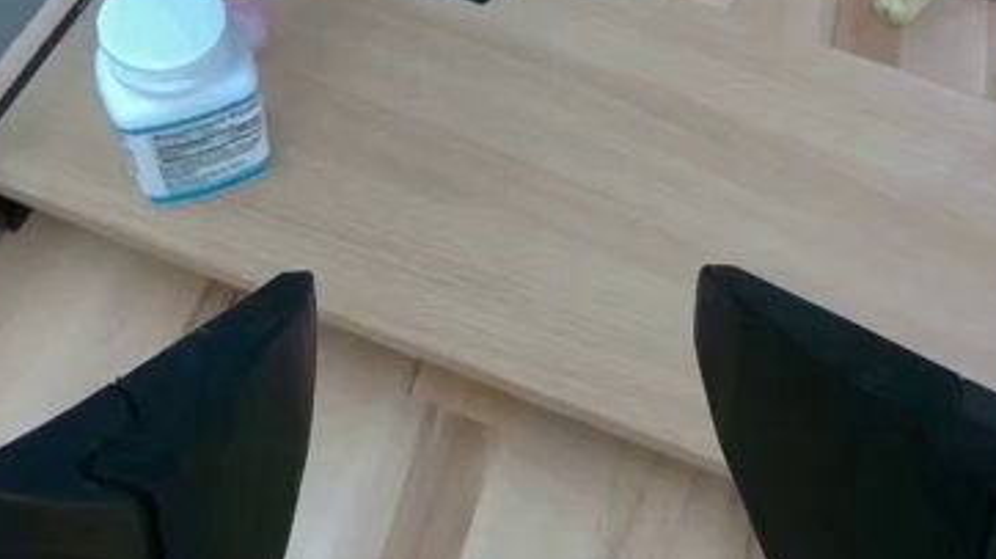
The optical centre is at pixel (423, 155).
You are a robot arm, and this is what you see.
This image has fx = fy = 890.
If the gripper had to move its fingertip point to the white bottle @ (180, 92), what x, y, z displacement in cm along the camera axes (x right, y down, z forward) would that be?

[-8.5, -3.8, 16.4]

